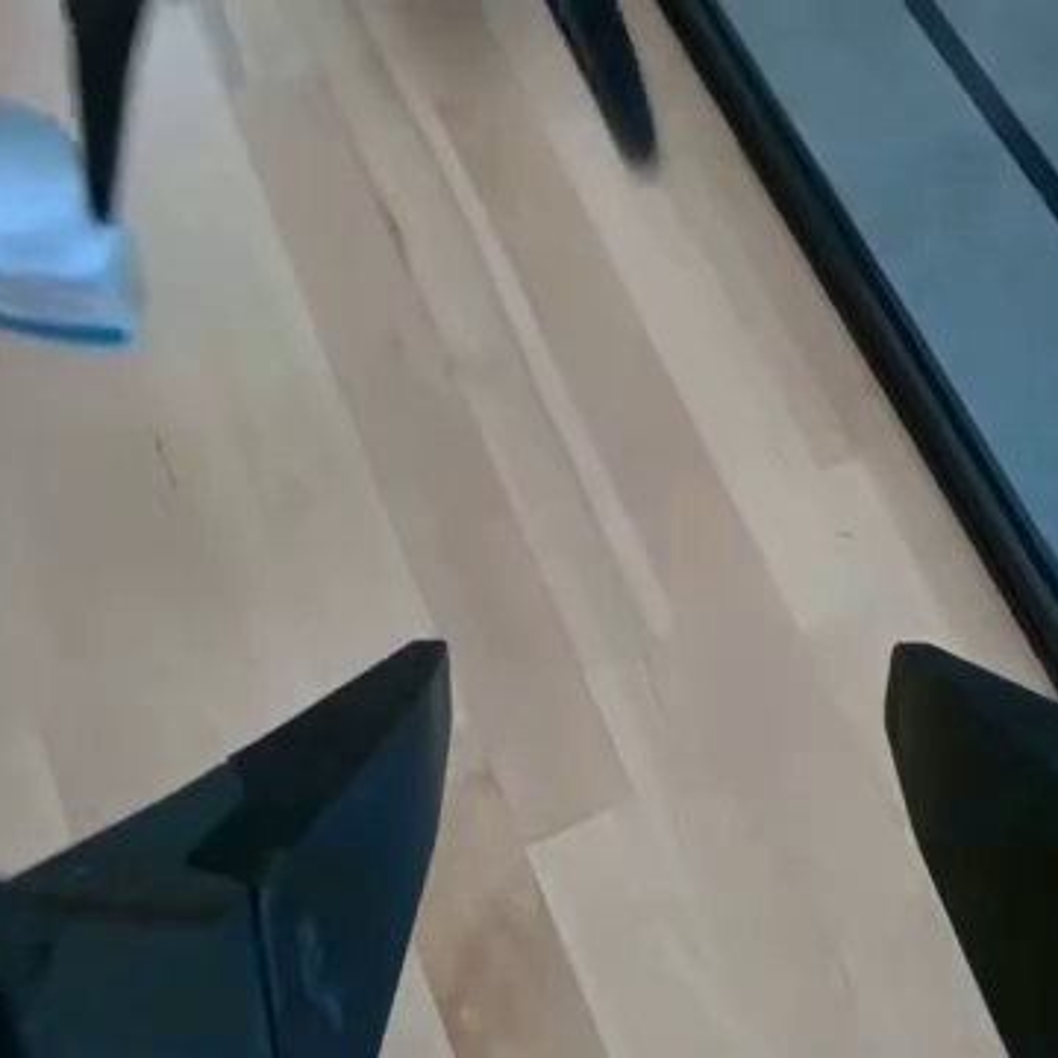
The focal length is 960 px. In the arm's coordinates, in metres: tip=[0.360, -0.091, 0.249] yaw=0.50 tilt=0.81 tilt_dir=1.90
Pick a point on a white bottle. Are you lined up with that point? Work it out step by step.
White bottle: at (36, 260)
Spot straight below the gripper: (478, 871)
Gap right in the image ≈ -0.141 m
Gap up in the image ≈ 0.146 m
Image right, in the arm's axes = (cos(yaw), sin(yaw)) = (cos(0.50), sin(0.50)) = (0.878, 0.479)
Image up, in the arm's axes = (-sin(yaw), cos(yaw)) = (-0.479, 0.878)
Move = gap right × image right + gap up × image up = -0.141 × (0.878, 0.479) + 0.146 × (-0.479, 0.878) = (-0.194, 0.061) m
Goal = tip + move = (0.360, -0.091) + (-0.194, 0.061) = (0.166, -0.030) m
Length of the move = √((-0.194)² + 0.061²) = 0.203 m
Lined up (within 0.02 m)? 0.203 ≥ 0.02, so no
